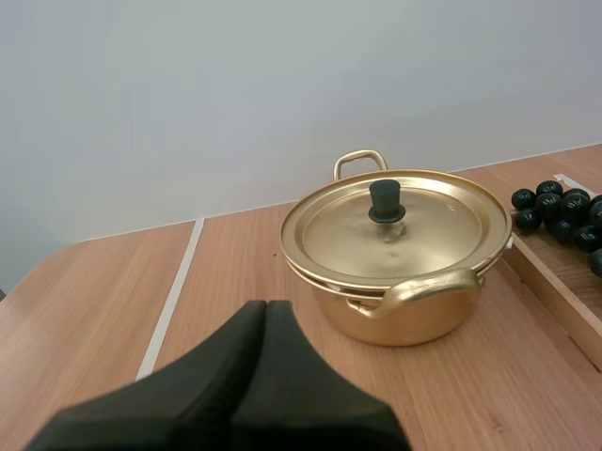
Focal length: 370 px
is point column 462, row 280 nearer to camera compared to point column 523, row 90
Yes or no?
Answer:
yes
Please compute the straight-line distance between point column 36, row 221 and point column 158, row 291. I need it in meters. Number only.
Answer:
0.256
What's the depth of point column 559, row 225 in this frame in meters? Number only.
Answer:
0.302
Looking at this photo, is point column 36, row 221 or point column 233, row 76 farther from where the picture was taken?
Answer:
point column 36, row 221
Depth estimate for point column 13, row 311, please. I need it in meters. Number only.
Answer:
0.397
